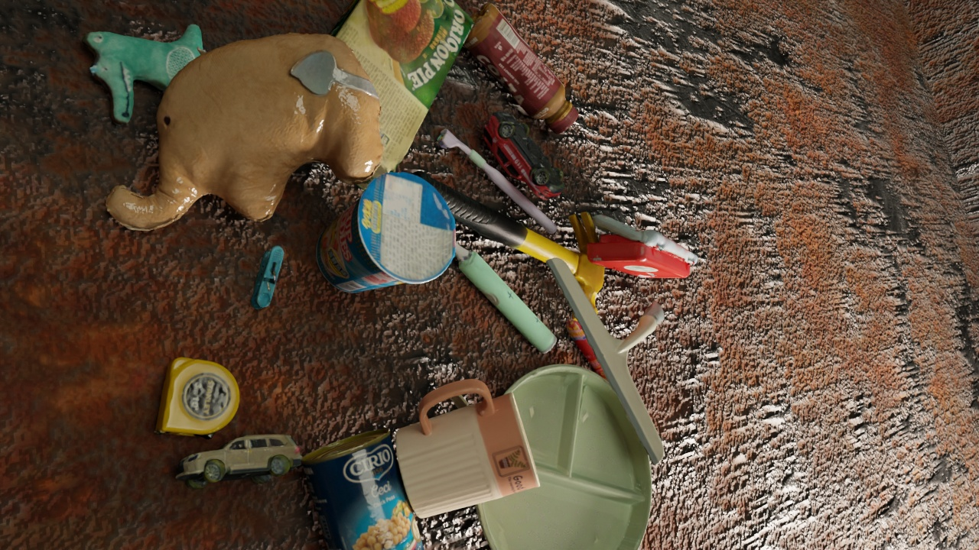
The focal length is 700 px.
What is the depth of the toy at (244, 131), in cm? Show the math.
Edges: (113, 189), (380, 164)
Physical size across the view ≈ 21.5 cm
Apparent size = sqrt((380 - 113)^2 + (189 - 164)^2) = 268 px
Depth = focal length * physical size / apparent size = 700 * 21.5 / 268 = 56.2 cm
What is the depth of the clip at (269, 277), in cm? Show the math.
Edges: (277, 245), (258, 309)
Physical size across the view ≈ 5.7 cm
Apparent size = sqrt((277 - 258)^2 + (309 - 245)^2) = 67 px
Depth = focal length * physical size / apparent size = 700 * 5.7 / 67 = 59.6 cm
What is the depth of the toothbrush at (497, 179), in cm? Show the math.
Edges: (439, 134), (557, 228)
Physical size across the view ≈ 17.5 cm
Apparent size = sqrt((557 - 439)^2 + (228 - 134)^2) = 151 px
Depth = focal length * physical size / apparent size = 700 * 17.5 / 151 = 81.1 cm
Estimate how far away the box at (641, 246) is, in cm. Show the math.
Edges: (588, 242), (689, 273)
Physical size across the view ≈ 13.1 cm
Apparent size = sqrt((689 - 588)^2 + (273 - 242)^2) = 106 px
Depth = focal length * physical size / apparent size = 700 * 13.1 / 106 = 86.5 cm
